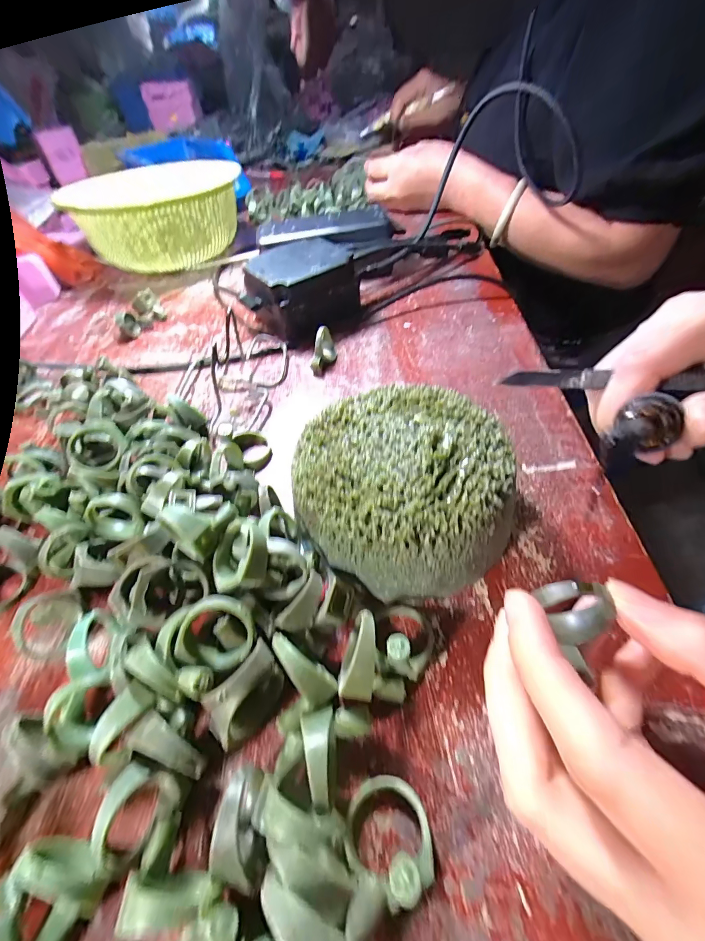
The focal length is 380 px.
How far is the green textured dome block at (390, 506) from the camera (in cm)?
18.7
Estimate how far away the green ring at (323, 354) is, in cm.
29.5
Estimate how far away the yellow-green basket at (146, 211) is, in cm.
44.9
